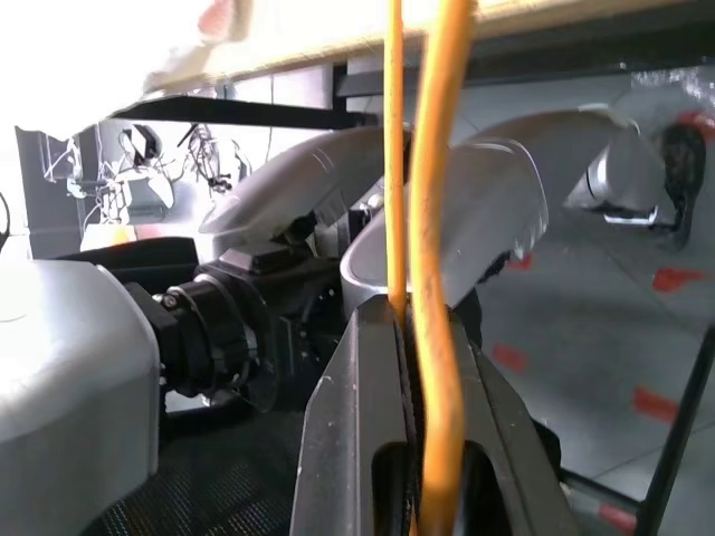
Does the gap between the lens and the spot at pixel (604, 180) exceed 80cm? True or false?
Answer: false
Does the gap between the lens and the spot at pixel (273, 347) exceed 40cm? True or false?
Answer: false
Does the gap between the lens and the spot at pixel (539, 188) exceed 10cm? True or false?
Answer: true
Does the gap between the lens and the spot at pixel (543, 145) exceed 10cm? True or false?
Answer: true
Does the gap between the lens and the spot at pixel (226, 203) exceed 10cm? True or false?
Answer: true
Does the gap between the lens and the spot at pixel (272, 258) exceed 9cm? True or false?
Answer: true
